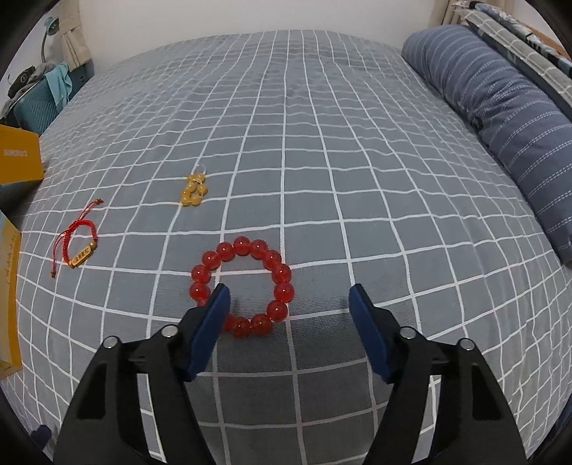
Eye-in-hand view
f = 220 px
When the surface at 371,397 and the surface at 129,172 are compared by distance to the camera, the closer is the surface at 371,397.
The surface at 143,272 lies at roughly 5.7 in from the camera.
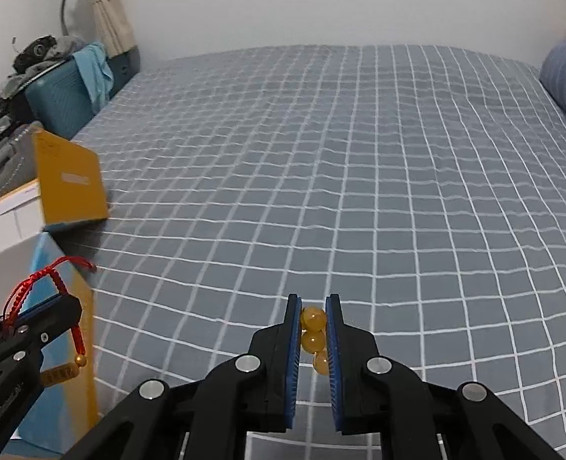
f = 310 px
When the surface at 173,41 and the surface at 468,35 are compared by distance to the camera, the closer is the surface at 468,35.
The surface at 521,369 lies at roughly 8.1 in from the camera.
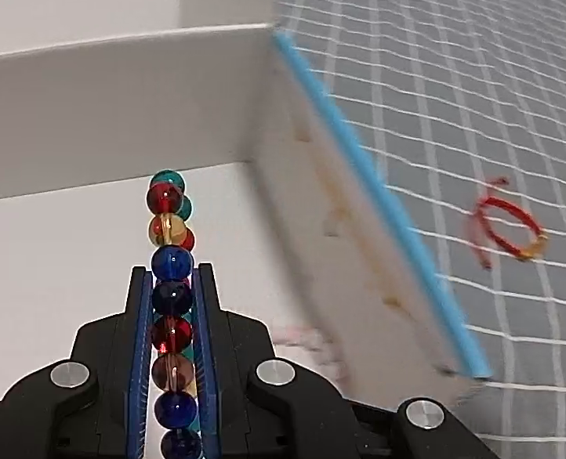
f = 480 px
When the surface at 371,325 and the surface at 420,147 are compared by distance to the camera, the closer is the surface at 371,325.
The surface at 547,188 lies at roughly 16.8 in from the camera.
